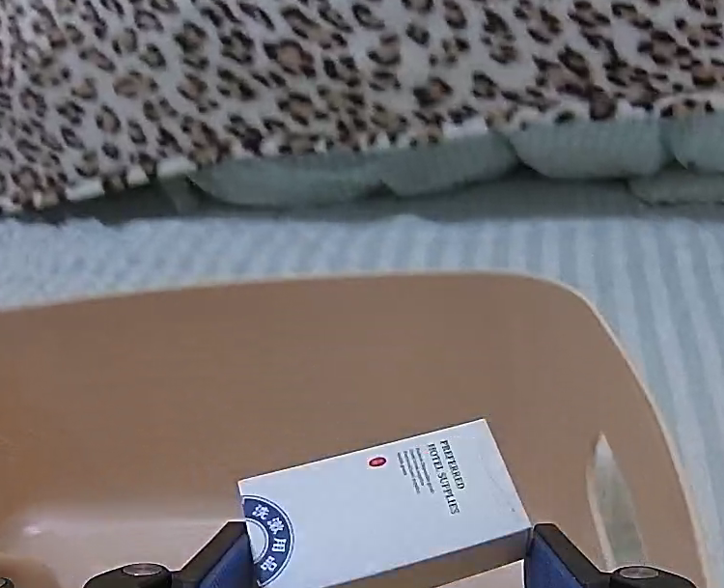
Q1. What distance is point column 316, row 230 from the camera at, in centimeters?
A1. 61.4 cm

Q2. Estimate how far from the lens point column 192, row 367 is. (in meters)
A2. 0.299 m

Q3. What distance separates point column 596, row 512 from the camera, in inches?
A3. 8.9 in

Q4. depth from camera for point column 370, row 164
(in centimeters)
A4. 63.8 cm

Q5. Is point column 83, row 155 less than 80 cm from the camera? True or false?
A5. true

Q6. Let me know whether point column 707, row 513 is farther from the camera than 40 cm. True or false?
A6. false

